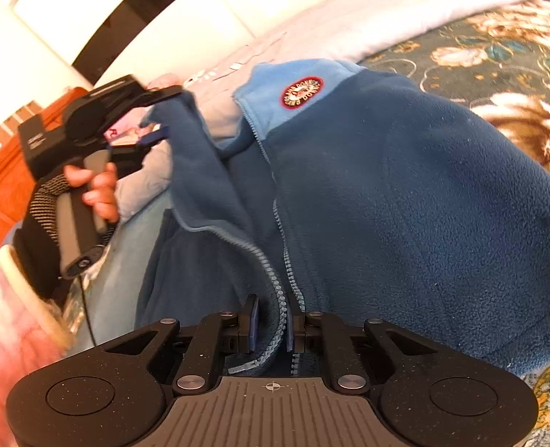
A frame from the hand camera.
Input: What distance is the round red badge at pixel (302, 92) from the camera at? Answer in m. Reply in plain English.
Output: It's roughly 0.292 metres from the lens.
Input: Farther one, the blue fleece zip jacket at pixel (402, 195) or the spot at pixel (220, 84)? Reply in plain English.
Output: The spot at pixel (220, 84) is more distant.
Input: is the spot at pixel (139, 55) more distant from the lens than the spot at pixel (434, 56)
Write 1 for yes and 0 for no.
Output: 1
Input: Give me the depth of the spot at pixel (390, 244). Answer in m. Reply in plain English.
Output: 0.134 metres.
Input: I'd like the distance from the camera to the spot at pixel (63, 197). Answer in m. Reply in plain English.
Output: 0.193 metres.
